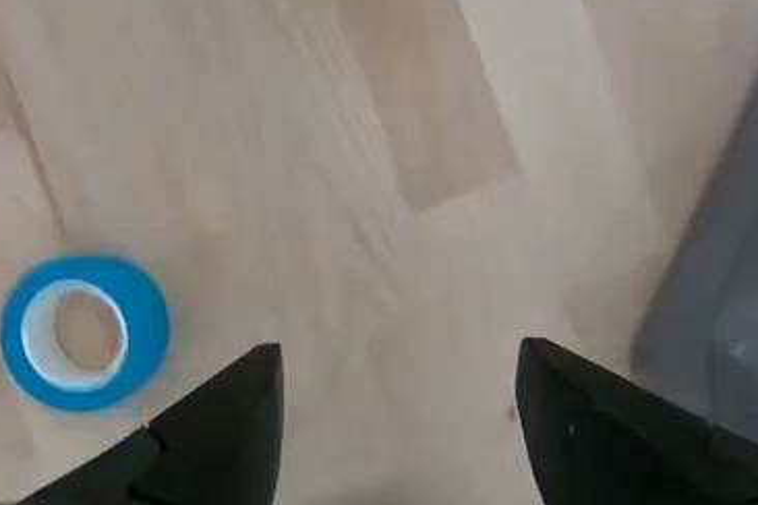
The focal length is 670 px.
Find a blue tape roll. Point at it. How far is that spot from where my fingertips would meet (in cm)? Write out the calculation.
Where the fingertips would meet: at (397, 366), depth ≈ 10.9 cm
Blue tape roll: at (108, 278), depth ≈ 26.3 cm
Forward = object depth - fingertip depth = 26.3 - 10.9 = 15.4 cm
Right of the fingertips ≈ -9.8 cm
Down from the fingertips ≈ -0.8 cm
Total distance = sqrt(forward^2 + right^2 + down^2) = sqrt(15.4^2 + (-9.8)^2 + (-0.8)^2) = 18.3 cm
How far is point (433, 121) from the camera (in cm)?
27.3
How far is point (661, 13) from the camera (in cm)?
26.6
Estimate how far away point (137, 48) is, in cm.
27.9
